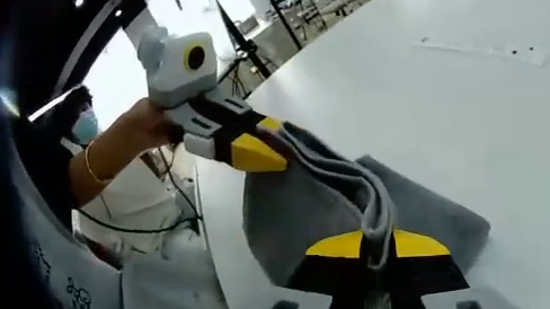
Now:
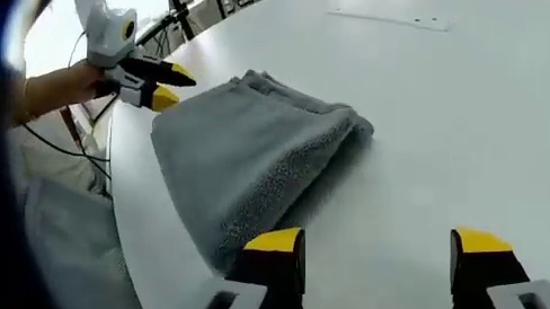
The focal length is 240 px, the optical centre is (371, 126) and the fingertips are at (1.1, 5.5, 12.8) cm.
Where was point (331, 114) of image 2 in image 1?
[459, 220]
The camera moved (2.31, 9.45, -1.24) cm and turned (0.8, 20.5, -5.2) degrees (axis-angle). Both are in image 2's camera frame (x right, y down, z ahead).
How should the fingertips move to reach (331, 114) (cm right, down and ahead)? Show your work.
Same point in image 1: (459, 220)
Lens distortion: too large to triangulate
Depth by eye ≈ 18.5 cm
Right of the camera = (x − centre x) × depth ÷ focal length = (331 − 371) × 18.5 ÷ 240 = -3.1 cm
Down from the camera = (y − centre y) × depth ÷ focal length = (114 − 126) × 18.5 ÷ 240 = -0.9 cm
From the fingertips = (right, down, depth) − fingertips = (-3.1, -0.9, 18.5) − (1.1, 5.5, 12.8) = (-4.2, -6.4, 5.7) cm
Is that point where the fingertips would close? no
